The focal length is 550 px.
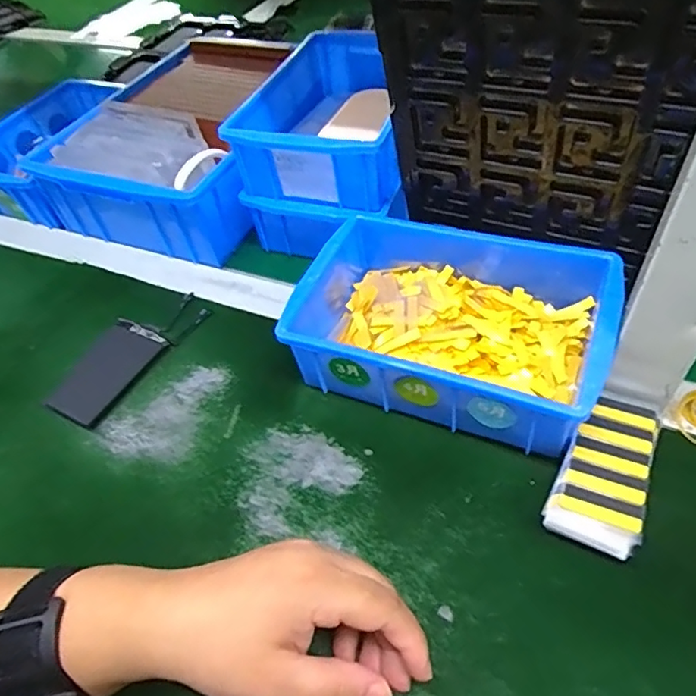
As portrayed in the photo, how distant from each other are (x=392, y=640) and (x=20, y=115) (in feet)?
2.285

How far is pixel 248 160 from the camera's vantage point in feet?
1.446

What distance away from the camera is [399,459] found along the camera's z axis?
1.175 ft

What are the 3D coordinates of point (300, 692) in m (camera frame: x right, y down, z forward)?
(-0.020, 0.145, 0.232)

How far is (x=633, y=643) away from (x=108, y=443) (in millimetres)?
344

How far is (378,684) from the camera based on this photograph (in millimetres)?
245

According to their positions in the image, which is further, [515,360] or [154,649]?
[515,360]

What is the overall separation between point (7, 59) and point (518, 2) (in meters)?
1.152

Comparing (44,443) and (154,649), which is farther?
(44,443)

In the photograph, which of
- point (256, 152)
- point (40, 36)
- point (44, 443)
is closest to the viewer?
point (44, 443)

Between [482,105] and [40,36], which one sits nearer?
[482,105]

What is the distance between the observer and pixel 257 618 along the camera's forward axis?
23.6cm

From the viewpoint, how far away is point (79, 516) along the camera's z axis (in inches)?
14.00

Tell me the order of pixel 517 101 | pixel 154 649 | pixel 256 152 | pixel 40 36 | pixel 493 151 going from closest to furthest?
pixel 154 649 → pixel 517 101 → pixel 493 151 → pixel 256 152 → pixel 40 36

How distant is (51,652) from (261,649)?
0.094 m

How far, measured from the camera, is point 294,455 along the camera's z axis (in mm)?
370

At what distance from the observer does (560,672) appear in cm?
27.1

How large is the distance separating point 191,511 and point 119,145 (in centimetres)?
35.7

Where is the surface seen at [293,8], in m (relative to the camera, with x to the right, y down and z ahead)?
(-0.095, -0.594, 0.967)

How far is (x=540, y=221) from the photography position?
0.385 m

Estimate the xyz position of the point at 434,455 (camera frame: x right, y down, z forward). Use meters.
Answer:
(0.056, 0.069, 0.357)

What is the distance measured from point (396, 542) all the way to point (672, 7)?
298 mm

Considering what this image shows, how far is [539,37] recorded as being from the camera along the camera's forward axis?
0.276m
